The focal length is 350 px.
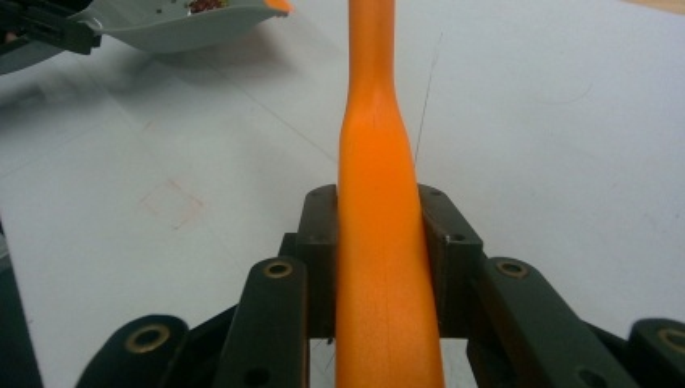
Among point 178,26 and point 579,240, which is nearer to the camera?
point 579,240

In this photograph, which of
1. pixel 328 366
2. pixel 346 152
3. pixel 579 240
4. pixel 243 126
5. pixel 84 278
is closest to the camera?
pixel 346 152

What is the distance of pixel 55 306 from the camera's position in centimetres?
20.1

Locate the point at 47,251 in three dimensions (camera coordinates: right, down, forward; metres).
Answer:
(-0.191, 0.038, 0.226)

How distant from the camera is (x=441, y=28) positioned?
32.5 centimetres

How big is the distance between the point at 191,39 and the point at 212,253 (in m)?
0.195

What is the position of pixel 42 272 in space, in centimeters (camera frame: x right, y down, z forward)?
(-18.6, 4.9, 21.7)

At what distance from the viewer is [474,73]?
0.279m

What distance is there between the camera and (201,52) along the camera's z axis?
0.354 meters

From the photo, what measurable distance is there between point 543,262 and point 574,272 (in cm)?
1.4

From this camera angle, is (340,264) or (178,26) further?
(178,26)

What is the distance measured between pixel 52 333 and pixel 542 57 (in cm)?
38.2

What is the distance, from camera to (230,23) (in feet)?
0.922

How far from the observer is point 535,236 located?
0.626ft

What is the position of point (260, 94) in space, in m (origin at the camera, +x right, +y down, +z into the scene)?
(-0.069, -0.084, 0.298)

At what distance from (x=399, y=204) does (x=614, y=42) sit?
1.005 ft

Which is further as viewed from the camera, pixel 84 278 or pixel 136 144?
pixel 136 144

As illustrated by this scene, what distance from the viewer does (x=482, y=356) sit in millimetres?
70

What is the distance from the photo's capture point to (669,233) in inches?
7.17

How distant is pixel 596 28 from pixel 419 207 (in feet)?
1.042

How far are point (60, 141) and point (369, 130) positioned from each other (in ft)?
1.011

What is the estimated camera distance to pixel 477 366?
0.237 ft

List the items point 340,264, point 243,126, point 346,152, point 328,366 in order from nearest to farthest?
point 340,264 < point 346,152 < point 328,366 < point 243,126
